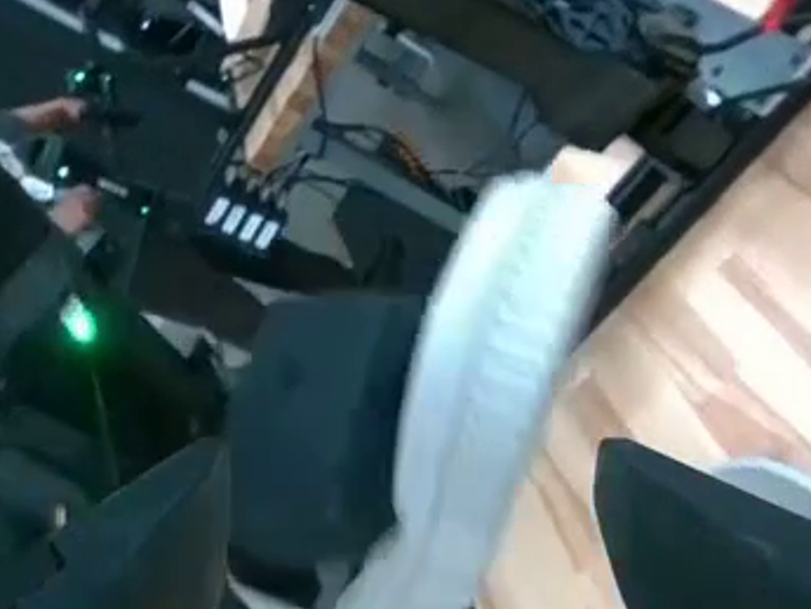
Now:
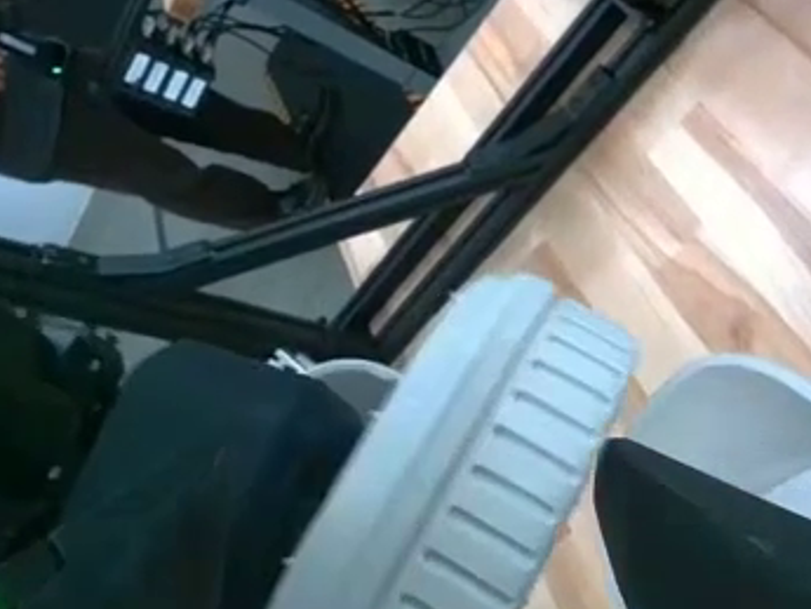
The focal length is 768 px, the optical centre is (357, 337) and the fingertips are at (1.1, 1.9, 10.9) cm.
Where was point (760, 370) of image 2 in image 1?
[783, 474]
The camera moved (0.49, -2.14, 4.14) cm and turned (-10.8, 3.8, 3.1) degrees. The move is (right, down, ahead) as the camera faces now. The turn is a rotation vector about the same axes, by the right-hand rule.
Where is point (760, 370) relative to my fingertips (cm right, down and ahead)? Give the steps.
Match in image 1: (783, 474)
Lens distortion: small
Without the rotation = (783, 474) rotated by (10.8, -3.8, -3.1) degrees = (716, 305)
Parallax in y = 305 − 370 = -65 px
Pixels from centre = 305 − 337 = -32 px
Depth = (focal length × move down − pixels from centre × move ahead) / parallax = (768 × (-2.14) − (-32) × 4.14) / (-65) = (-1643.52 − (-132.48)) / (-65) = -1511.04 / (-65) = 23.2 cm
Right of the camera = (x − centre x) × depth / focal length = (760 − 357) × 23.2 / 768 = 12.2 cm
Down from the camera = (y − centre y) × depth / focal length = (370 − 337) × 23.2 / 768 = 1.0 cm
From the fingertips = (right, down, depth) − fingertips = (12.2, 1.0, 23.2) − (1.1, 1.9, 10.9) = (11.1, -0.9, 12.3) cm
Between the fingers? no
